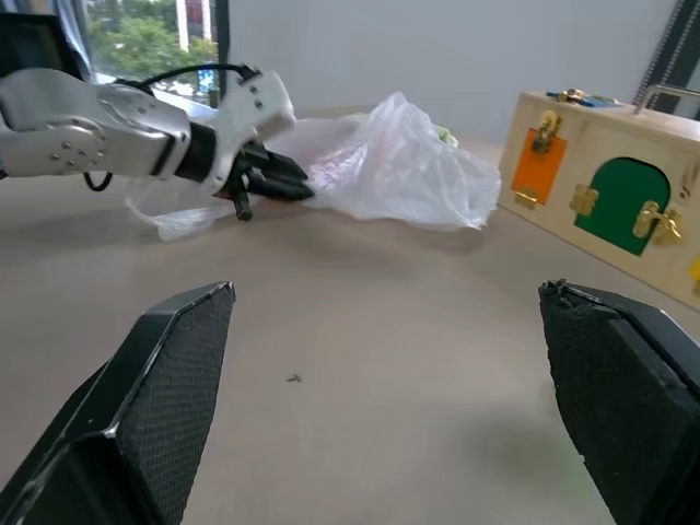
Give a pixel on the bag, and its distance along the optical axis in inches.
(406, 164), 15.3 in
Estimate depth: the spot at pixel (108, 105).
11.6 in
